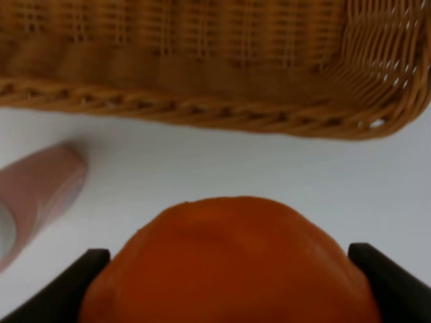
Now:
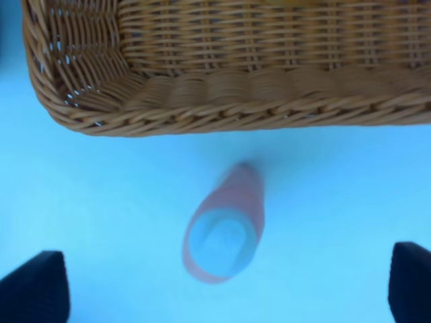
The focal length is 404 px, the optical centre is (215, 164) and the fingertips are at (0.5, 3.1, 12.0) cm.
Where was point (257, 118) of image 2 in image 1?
[51, 98]
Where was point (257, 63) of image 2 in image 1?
[84, 34]
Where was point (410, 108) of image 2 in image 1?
[208, 110]
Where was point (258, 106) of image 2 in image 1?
[50, 85]
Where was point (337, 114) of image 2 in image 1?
[138, 107]
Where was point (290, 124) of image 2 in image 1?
[90, 111]
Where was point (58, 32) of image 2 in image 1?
out of view
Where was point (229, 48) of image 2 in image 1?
[54, 12]
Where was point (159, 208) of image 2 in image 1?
out of view
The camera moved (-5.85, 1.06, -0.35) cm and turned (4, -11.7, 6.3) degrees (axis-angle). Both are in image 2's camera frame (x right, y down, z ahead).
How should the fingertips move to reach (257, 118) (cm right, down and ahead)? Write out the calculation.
Same point in image 1: (51, 98)
Lens distortion: small
Without the rotation = (51, 98) rotated by (-4, 11.7, -6.3) degrees = (137, 143)
Shift in x = 137 − 257 = -120 px
Pixels from centre = 137 − 215 = -78 px
Depth = (focal length × move right − pixels from centre × move ahead) / shift = (404 × (-5.85) − (-78) × (-0.35)) / (-120) = (-2363.4 − 27.3) / (-120) = -2390.7 / (-120) = 19.9 cm
Right of the camera = (x − centre x) × depth / focal length = (257 − 215) × 19.9 / 404 = 2.1 cm
Down from the camera = (y − centre y) × depth / focal length = (118 − 164) × 19.9 / 404 = -2.3 cm
Offset = (right, down, depth) − fingertips = (2.1, -2.3, 19.9) − (0.5, 3.1, 12.0) = (1.6, -5.4, 7.9) cm
Between the fingers? no
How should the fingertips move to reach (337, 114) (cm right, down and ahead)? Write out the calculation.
Same point in image 1: (138, 107)
Lens distortion: small
Without the rotation = (138, 107) rotated by (-4, 11.7, -6.3) degrees = (217, 140)
Shift in x = 217 − 337 = -120 px
Pixels from centre = 217 − 215 = 2 px
Depth = (focal length × move right − pixels from centre × move ahead) / shift = (404 × (-5.85) − 2 × (-0.35)) / (-120) = (-2363.4 − (-0.7)) / (-120) = -2362.7 / (-120) = 19.7 cm
Right of the camera = (x − centre x) × depth / focal length = (337 − 215) × 19.7 / 404 = 5.9 cm
Down from the camera = (y − centre y) × depth / focal length = (114 − 164) × 19.7 / 404 = -2.4 cm
Offset = (right, down, depth) − fingertips = (5.9, -2.4, 19.7) − (0.5, 3.1, 12.0) = (5.4, -5.5, 7.7) cm
Between the fingers? no
